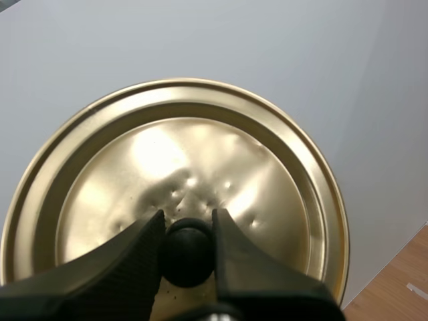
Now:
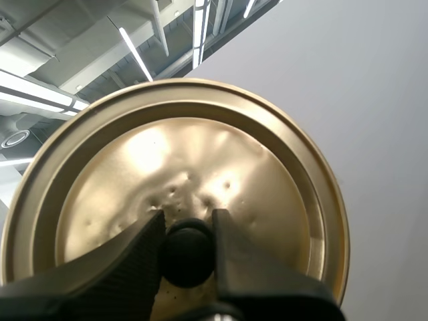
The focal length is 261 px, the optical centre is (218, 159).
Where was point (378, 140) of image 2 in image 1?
[303, 92]
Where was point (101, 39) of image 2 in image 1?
out of view
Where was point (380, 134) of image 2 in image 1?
[306, 85]
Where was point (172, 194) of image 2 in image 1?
moved
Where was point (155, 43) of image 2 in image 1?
out of view
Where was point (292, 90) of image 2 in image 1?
[214, 22]
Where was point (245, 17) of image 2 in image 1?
out of view
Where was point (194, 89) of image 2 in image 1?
moved
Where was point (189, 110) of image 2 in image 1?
moved
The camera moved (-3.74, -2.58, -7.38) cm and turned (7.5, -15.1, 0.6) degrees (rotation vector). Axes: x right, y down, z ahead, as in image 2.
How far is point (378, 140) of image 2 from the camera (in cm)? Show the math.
Match in image 1: (303, 92)
Lens distortion: small
Without the rotation = (303, 92) rotated by (-7.5, 15.1, -0.6) degrees = (384, 120)
Shift in y = 120 − 140 = -20 px
Pixels from centre = 120 − 159 = -39 px
Depth = (focal length × move down − pixels from centre × move ahead) / shift = (261 × (-2.58) − (-39) × (-7.38)) / (-20) = (-673.38 − 287.82) / (-20) = -961.2 / (-20) = 48.1 cm
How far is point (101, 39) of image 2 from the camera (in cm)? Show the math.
Match in image 1: out of view, so can't triangulate
Depth ≈ 244.5 cm
